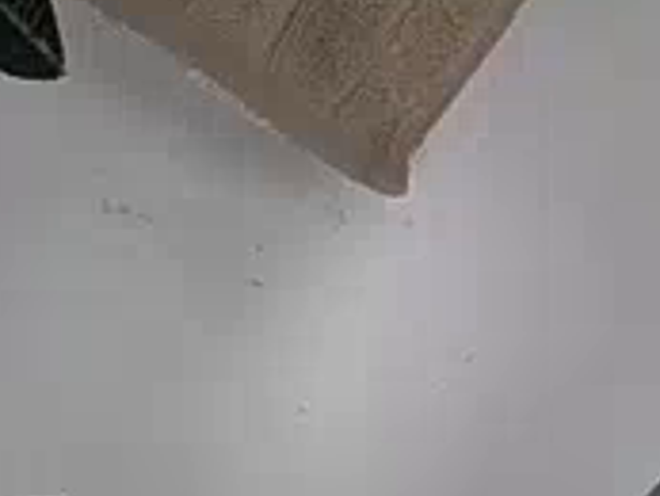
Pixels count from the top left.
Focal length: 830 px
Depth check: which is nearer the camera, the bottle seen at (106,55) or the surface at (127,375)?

Not in frame.

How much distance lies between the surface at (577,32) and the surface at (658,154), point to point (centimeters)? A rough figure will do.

7 cm.

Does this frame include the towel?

Yes.

